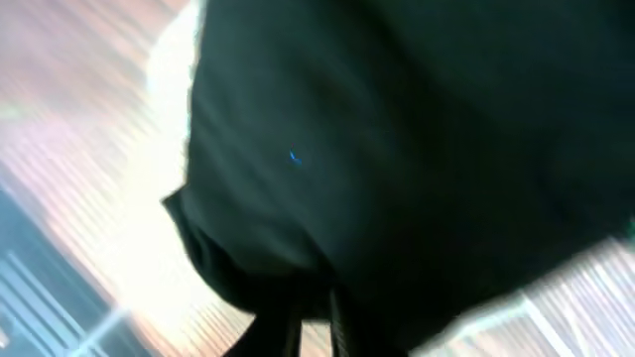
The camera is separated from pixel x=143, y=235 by 18.6 centimetres.
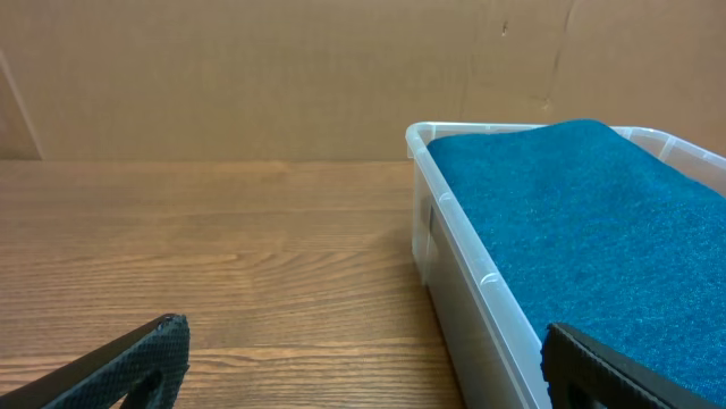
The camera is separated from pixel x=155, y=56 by 52.7 centimetres.
